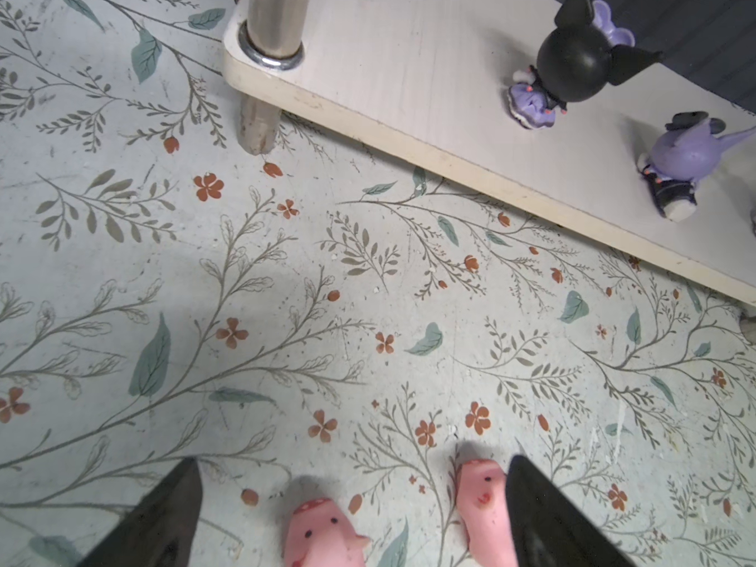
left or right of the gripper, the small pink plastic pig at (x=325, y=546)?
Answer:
Left.
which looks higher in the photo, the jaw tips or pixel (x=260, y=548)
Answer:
In the photo, the jaw tips appear higher than pixel (x=260, y=548).
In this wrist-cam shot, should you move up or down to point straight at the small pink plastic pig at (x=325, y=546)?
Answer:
Move the hand down.
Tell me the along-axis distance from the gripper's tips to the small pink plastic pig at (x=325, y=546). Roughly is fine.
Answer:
Still 1in.
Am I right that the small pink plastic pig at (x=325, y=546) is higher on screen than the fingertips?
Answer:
No.
